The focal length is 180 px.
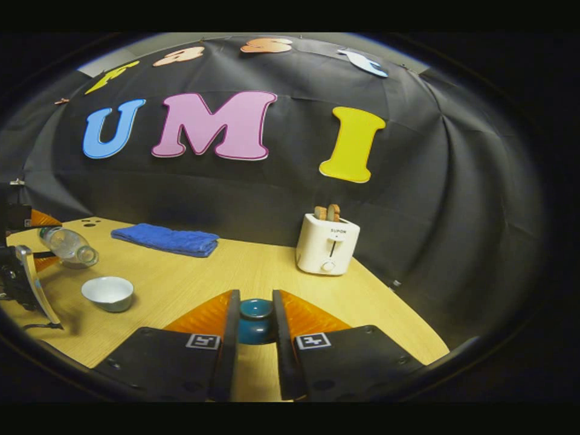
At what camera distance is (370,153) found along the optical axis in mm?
510

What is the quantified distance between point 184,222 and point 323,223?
0.434 metres

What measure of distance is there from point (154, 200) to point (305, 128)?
1.808 feet

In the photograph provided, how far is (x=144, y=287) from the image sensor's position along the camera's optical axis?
212 mm

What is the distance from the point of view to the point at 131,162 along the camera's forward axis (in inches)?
16.31

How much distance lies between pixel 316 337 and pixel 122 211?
0.769m

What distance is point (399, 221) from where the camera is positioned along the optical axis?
579 mm

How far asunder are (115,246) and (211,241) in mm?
288

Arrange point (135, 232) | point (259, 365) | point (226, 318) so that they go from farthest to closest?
1. point (135, 232)
2. point (259, 365)
3. point (226, 318)

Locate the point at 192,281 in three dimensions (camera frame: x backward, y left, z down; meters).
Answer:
(-0.284, 0.177, 0.135)

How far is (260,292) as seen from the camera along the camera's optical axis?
0.302 metres

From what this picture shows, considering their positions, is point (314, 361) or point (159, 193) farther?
point (159, 193)

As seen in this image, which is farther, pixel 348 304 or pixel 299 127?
pixel 299 127

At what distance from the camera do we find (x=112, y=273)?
201 mm

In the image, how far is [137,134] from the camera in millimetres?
380

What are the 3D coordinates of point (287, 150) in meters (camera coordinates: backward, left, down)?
(-0.495, 0.000, -0.221)

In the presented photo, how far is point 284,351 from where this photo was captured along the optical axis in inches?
2.41

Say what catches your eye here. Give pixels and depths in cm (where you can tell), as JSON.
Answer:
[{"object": "dark blue teacup lid", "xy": [255, 313], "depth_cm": 10.9}, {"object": "bottle", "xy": [68, 246]}]
